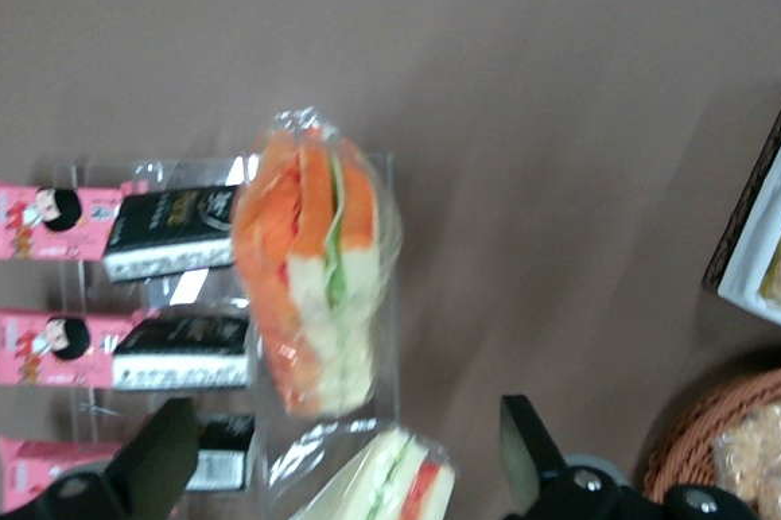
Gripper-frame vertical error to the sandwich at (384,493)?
9.7 cm down.

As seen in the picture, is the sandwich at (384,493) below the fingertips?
Yes.

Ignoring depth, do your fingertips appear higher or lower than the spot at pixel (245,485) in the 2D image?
Higher.

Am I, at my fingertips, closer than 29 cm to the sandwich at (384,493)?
Yes.

